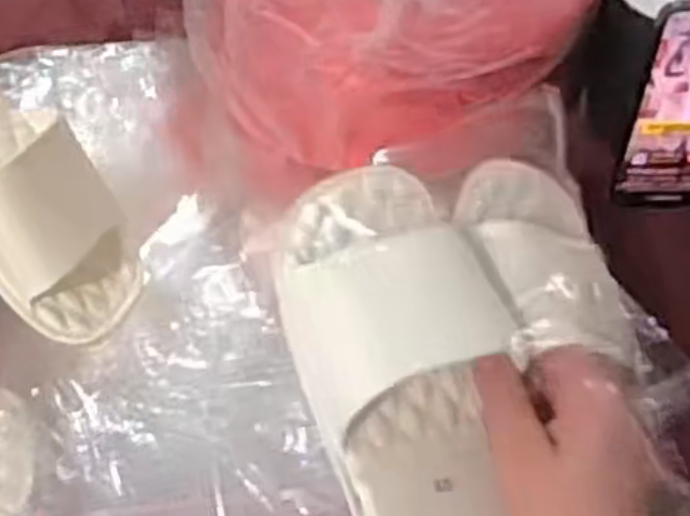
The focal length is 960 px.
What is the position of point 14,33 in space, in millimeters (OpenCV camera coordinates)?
(-302, -206, 842)

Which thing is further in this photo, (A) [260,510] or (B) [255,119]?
(B) [255,119]

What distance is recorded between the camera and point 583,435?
1.453 ft

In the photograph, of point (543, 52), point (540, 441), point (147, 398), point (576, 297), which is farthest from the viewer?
point (543, 52)

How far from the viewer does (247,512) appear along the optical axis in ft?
1.754

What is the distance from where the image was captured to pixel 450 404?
0.485 m

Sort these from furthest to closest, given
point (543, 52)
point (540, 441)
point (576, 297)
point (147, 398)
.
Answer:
1. point (543, 52)
2. point (147, 398)
3. point (576, 297)
4. point (540, 441)

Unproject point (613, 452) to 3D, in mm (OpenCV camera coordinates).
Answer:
(117, 86, 445)

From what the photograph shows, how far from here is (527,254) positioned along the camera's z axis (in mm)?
516

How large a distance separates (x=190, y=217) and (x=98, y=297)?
0.098 m

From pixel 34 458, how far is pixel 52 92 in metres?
0.282

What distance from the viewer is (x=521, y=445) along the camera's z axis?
0.454m

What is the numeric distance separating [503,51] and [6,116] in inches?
12.97

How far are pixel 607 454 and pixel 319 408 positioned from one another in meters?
0.129

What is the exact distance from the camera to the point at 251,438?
0.556m

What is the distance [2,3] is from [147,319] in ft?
1.422

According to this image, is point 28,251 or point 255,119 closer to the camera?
point 28,251

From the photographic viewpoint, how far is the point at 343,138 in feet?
2.221

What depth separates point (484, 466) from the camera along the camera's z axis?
475mm

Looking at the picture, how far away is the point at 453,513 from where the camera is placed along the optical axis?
46.7 cm

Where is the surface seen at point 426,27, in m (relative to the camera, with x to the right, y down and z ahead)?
(0.050, -0.145, 0.611)

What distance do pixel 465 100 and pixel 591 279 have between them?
0.199 metres
